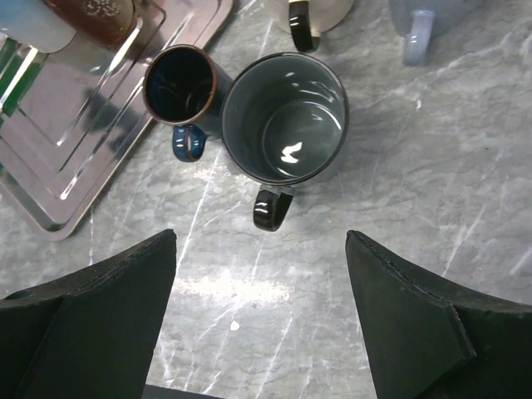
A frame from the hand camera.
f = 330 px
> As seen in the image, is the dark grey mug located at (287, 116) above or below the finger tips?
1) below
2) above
2
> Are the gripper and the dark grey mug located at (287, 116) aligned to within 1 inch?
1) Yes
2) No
2
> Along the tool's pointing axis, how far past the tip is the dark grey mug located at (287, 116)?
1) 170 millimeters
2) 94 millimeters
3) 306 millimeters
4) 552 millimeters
1
